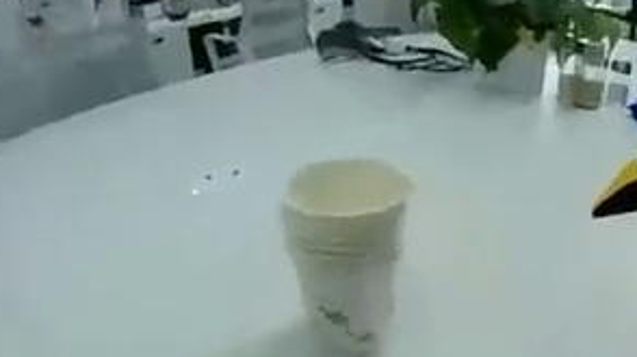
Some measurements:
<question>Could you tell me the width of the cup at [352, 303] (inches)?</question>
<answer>2.4 inches</answer>
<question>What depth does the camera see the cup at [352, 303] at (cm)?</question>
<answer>27.5 centimetres</answer>
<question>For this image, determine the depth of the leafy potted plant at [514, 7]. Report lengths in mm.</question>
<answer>692 millimetres</answer>
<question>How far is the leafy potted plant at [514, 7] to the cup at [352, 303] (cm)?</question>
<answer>65.4 centimetres</answer>
